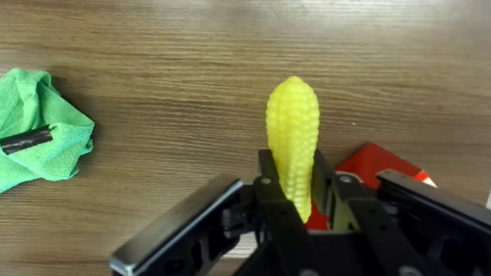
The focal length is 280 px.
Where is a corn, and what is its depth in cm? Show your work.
Position in the image: (292, 111)
Endpoints: (269, 148), (315, 150)
Size in the image = √((315 − 269)² + (150 − 148)²) = 46 px
Actual size ≈ 2.5 cm
Distance from the camera = focal length × actual size / size in the image = 280 × 2.5 / 46 = 15.2 cm
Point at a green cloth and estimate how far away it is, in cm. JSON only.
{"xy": [35, 107], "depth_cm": 25.1}
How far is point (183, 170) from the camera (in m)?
0.291
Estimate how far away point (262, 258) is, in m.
0.085
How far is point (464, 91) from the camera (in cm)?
26.5
